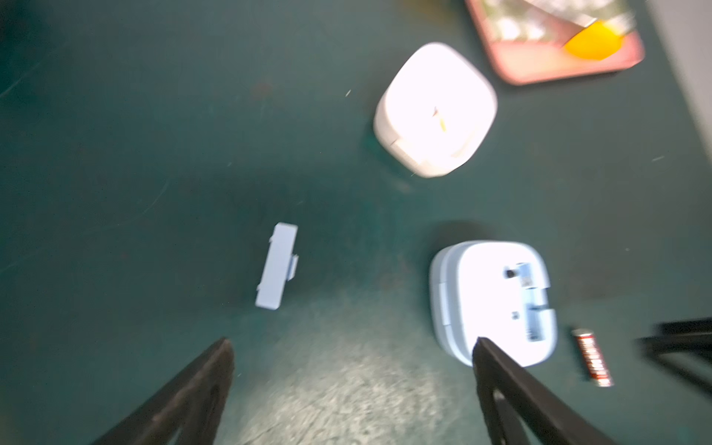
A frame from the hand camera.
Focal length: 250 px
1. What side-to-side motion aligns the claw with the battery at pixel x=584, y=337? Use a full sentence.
The lateral offset of the battery at pixel x=584, y=337 from the gripper fingertips is 9.0 in right.
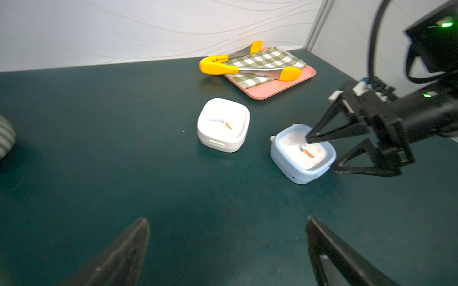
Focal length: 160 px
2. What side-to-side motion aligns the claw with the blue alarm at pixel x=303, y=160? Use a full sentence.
The lateral offset of the blue alarm at pixel x=303, y=160 from the gripper fingertips is 5.0 in right.
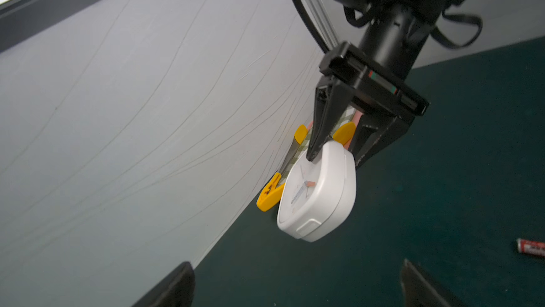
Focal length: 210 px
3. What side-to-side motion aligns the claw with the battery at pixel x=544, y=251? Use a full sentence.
The lateral offset of the battery at pixel x=544, y=251 from the gripper fingertips is 9.2 in right.
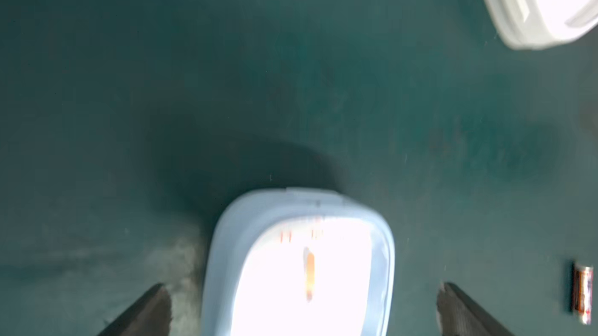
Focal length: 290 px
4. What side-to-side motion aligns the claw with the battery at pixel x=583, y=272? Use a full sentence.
The lateral offset of the battery at pixel x=583, y=272 from the gripper fingertips is 10.3 in right.
